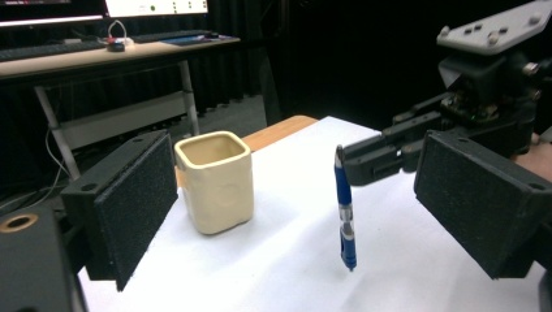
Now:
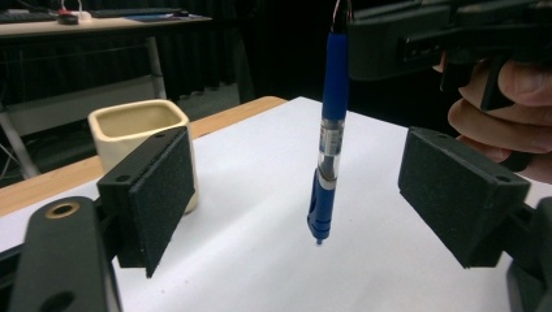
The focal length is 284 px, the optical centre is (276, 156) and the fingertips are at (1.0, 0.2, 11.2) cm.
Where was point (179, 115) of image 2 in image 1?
[241, 144]
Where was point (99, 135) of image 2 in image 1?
[187, 163]
